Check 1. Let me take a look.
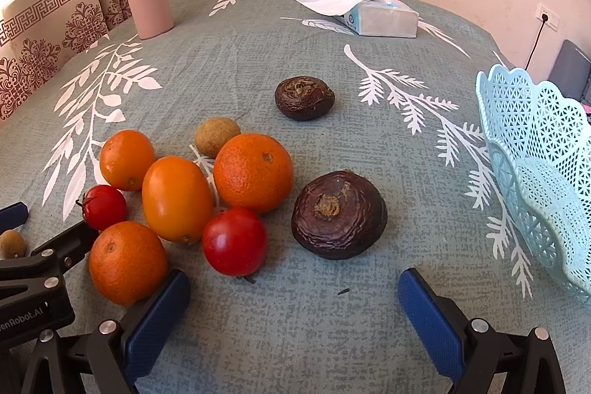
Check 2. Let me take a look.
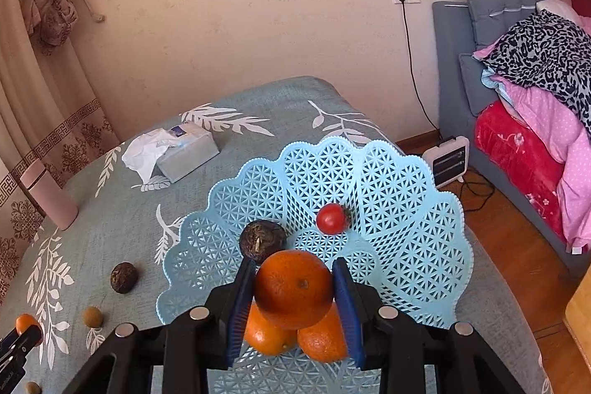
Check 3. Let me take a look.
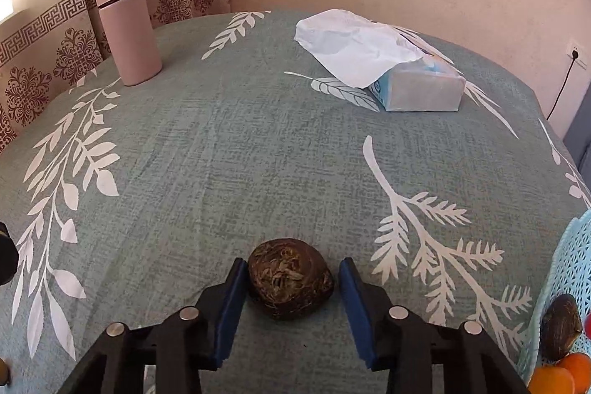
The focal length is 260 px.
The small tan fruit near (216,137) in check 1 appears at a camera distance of one hundred thirty-six millimetres.
